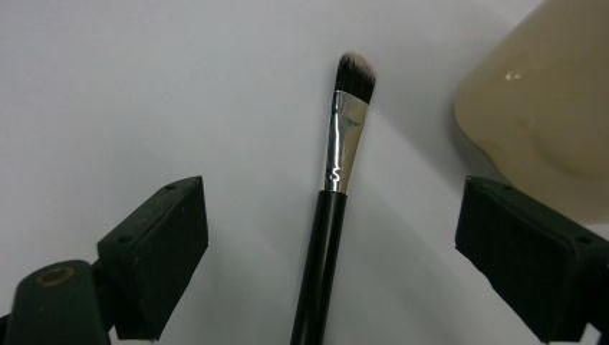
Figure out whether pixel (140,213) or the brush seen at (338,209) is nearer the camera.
Pixel (140,213) is closest.
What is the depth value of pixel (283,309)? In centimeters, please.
About 12.3 centimeters from the camera.
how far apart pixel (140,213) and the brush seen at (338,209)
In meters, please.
Somewhere around 0.075 meters.
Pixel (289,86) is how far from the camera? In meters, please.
About 0.147 meters from the camera.
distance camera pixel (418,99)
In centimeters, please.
Approximately 15.1 centimeters.
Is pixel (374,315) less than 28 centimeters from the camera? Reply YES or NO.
YES
